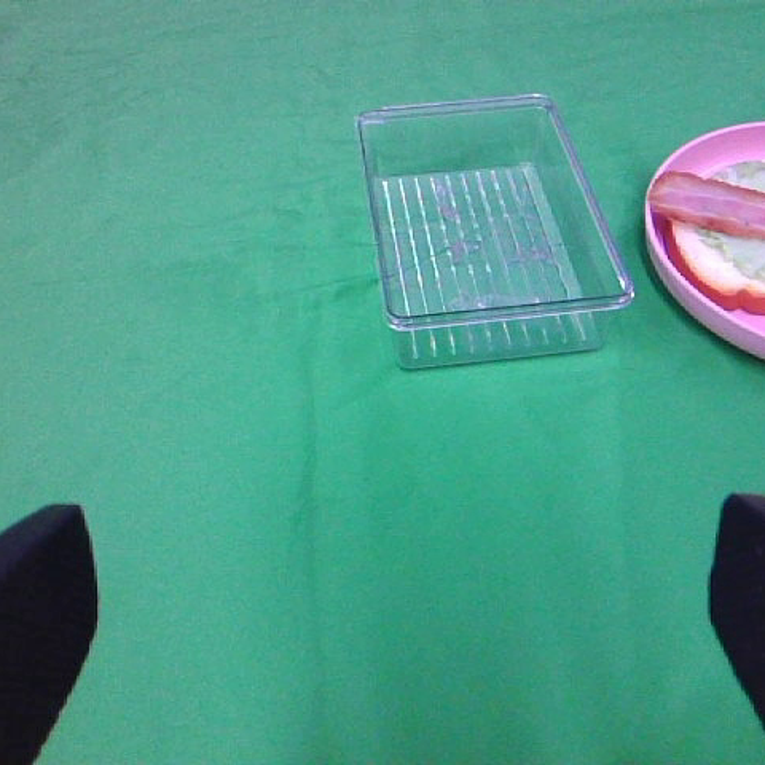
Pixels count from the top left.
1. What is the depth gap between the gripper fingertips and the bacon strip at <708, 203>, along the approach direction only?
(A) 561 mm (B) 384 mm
(B)
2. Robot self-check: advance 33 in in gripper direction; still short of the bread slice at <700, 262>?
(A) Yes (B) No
(B)
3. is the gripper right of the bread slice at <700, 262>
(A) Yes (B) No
(B)
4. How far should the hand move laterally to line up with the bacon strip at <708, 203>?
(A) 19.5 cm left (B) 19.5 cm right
(B)
